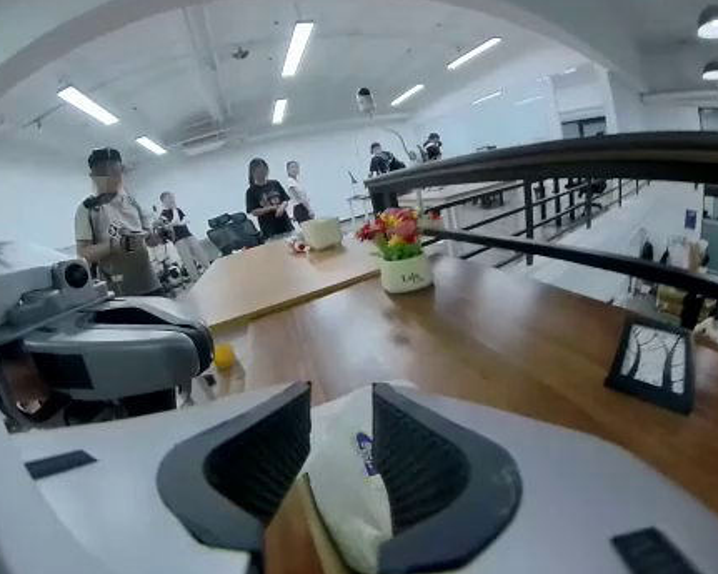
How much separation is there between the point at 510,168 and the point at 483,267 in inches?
9.43

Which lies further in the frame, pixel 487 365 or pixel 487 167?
pixel 487 167

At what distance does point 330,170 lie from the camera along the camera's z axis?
16.081 feet

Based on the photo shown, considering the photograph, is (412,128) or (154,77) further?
(412,128)

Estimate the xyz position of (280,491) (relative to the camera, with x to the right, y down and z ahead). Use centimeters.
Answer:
(-2.9, 8.1, 8.2)

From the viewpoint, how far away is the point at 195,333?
104mm

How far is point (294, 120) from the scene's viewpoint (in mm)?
4608

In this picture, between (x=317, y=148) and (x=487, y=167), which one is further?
(x=317, y=148)

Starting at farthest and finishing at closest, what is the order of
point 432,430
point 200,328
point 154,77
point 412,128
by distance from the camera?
point 412,128 → point 154,77 → point 200,328 → point 432,430

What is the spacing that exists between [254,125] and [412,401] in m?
5.966

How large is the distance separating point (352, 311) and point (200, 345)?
17.77 inches

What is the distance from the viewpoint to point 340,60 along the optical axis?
325.5 centimetres

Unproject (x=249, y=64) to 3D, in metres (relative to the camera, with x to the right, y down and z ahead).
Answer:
(-1.611, -3.371, 2.752)

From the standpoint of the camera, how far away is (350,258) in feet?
2.843

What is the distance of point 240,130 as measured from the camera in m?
4.343

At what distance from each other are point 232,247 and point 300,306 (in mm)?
2743

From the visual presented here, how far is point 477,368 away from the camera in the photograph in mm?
320

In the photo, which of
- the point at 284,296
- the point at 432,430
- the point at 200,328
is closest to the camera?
the point at 432,430

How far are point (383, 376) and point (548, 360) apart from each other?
225 mm

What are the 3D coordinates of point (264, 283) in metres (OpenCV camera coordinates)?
(-0.320, -0.009, 0.813)

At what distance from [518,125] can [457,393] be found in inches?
199.93

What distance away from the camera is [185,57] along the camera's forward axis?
6.777 feet

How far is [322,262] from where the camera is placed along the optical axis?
90.2cm
